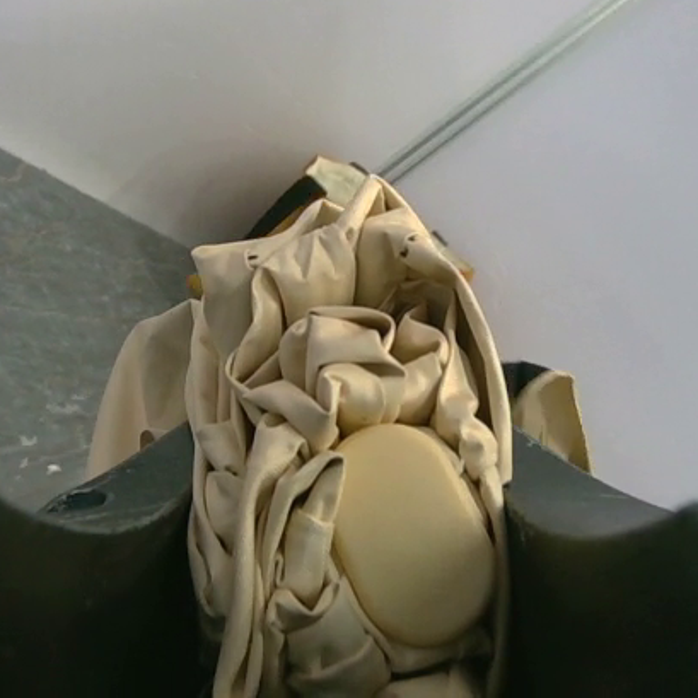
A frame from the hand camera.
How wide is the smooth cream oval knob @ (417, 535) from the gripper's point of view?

1.8 cm

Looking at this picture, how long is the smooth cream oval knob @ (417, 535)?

2.5 cm

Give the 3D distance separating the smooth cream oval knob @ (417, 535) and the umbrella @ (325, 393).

2.0 cm

